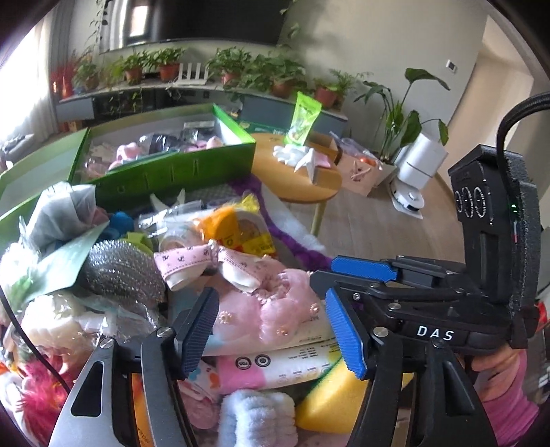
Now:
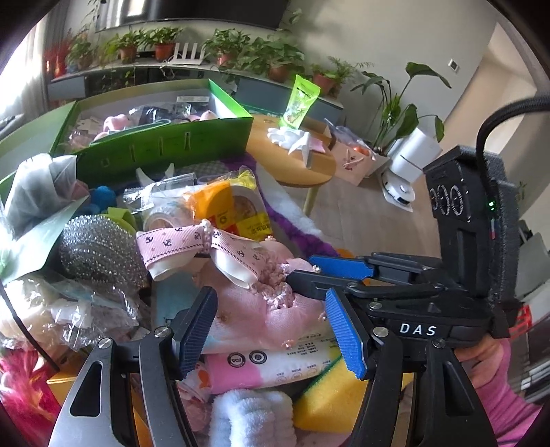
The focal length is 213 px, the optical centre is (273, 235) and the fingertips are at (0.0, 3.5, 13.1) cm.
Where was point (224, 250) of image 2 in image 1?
[229, 262]
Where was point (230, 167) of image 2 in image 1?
[237, 190]
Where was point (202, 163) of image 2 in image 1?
[211, 187]
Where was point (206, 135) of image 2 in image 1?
[212, 162]
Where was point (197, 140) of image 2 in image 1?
[204, 166]
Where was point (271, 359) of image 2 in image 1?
[274, 362]
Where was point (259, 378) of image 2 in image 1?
[263, 379]
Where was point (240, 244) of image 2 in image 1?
[244, 258]
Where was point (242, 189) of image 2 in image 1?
[246, 213]
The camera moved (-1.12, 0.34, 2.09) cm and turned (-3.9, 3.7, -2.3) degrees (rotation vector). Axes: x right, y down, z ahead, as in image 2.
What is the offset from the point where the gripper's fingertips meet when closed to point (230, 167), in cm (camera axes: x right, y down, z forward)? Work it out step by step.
Same point in image 1: (237, 190)
Lens distortion: small
Without the rotation = (237, 190) rotated by (3.9, -3.7, 2.3) degrees = (224, 172)
Parallax in x = 224 - 230 = -6 px, too small to triangulate
Depth by eye: about 28.6 cm
Right of the camera: about -6.1 cm
Down from the camera: about -9.5 cm
From the fingertips = (right, down, depth) - fingertips = (-6.1, -9.5, 28.6) - (0.0, 3.5, 13.1) = (-6.1, -13.0, 15.5) cm
Would closing now pinch that exact spot? no
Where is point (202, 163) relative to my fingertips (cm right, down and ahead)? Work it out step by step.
Same point in image 1: (211, 187)
Lens distortion: small
Without the rotation = (211, 187) rotated by (3.9, -3.7, 2.3) degrees = (197, 167)
Parallax in x = 197 - 202 = -5 px, too small to triangulate
Depth by eye: about 27.8 cm
Right of the camera: about -10.1 cm
Down from the camera: about -10.2 cm
From the fingertips = (right, down, depth) - fingertips = (-10.1, -10.2, 27.8) - (0.0, 3.5, 13.1) = (-10.1, -13.7, 14.7) cm
Would closing now pinch that exact spot? no
